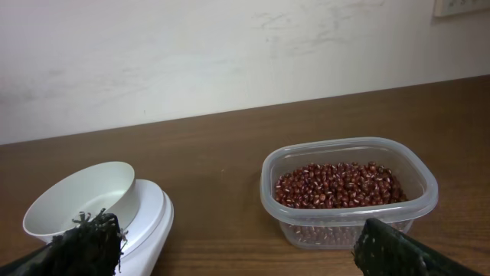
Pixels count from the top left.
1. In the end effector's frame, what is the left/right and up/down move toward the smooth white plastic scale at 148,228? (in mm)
109 mm to the left, then 143 mm down
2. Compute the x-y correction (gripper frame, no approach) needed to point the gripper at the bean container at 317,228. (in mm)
68 mm to the right, then 101 mm down
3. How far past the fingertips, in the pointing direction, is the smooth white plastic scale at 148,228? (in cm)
14.3 cm
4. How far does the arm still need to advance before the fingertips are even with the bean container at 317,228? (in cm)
10.3 cm
